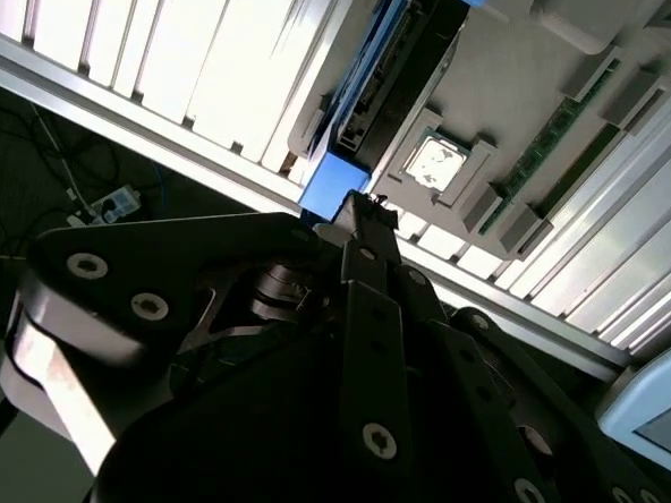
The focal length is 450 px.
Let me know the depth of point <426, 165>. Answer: Around 0.317 metres.
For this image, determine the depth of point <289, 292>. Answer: Around 0.117 metres.
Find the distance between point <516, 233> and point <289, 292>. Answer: Around 0.266 metres.
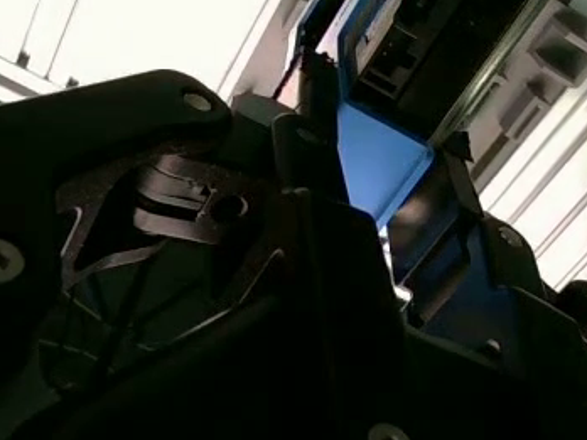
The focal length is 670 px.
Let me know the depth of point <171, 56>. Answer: Around 0.489 metres.
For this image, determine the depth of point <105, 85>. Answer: Around 0.101 metres.
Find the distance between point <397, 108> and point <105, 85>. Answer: Around 0.065 metres.
